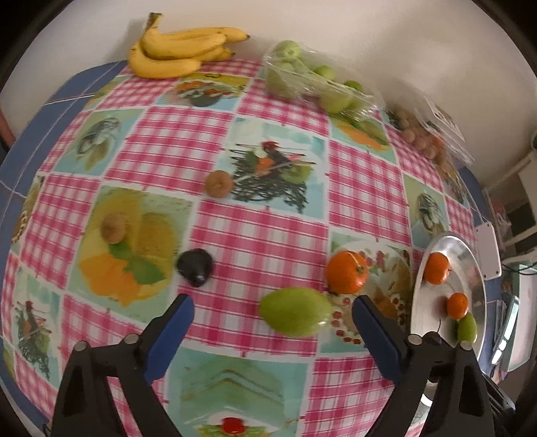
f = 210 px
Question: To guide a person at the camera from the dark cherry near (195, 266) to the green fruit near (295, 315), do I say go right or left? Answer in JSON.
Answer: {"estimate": "right"}

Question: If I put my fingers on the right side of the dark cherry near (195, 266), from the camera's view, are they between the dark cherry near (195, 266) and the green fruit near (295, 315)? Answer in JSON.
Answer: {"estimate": "yes"}

